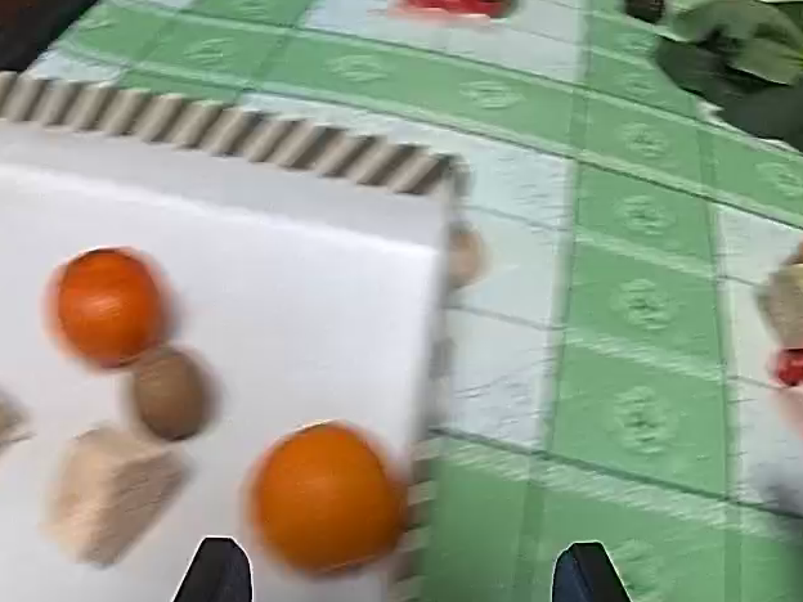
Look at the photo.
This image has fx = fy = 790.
<question>Width across the brown round nut-like fruit located at (167, 385), please.</question>
<answer>2.0 cm</answer>
<question>Range to the brown round nut-like fruit located at (167, 385)?</question>
<answer>18.7 cm</answer>
